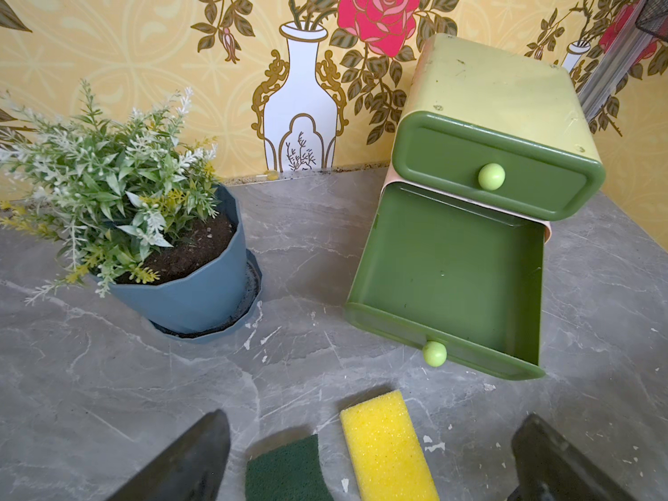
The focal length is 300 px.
Increasing the gripper's distance from the round light green knob at column 493, row 174 requires a lateral move to the left.
Horizontal side of the bottom drawer at column 448, row 280 where the fingertips appear: left
The round light green knob at column 493, row 174 is the target; the vertical direction the bottom drawer at column 448, row 280 needs to travel in the image is up.
